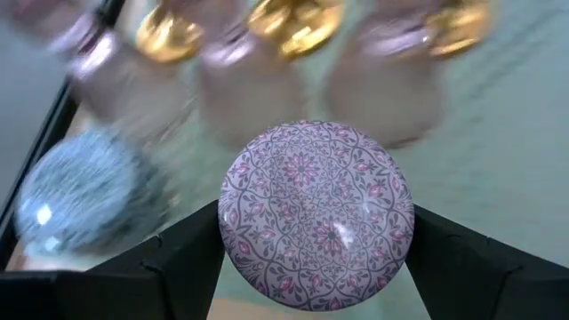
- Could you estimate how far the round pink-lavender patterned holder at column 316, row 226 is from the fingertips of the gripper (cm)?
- Approximately 2.8 cm.
